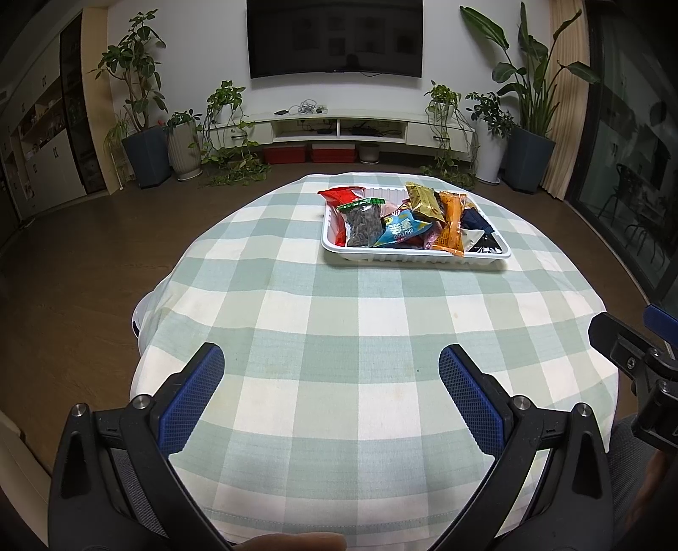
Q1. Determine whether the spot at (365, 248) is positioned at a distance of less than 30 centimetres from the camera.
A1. No

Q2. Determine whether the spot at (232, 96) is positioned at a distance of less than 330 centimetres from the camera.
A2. Yes

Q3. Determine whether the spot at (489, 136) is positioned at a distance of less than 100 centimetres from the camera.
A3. No

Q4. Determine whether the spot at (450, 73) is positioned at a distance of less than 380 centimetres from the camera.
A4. Yes

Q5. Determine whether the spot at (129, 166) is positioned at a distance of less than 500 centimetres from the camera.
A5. Yes

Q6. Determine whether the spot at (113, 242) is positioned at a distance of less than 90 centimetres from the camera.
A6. No

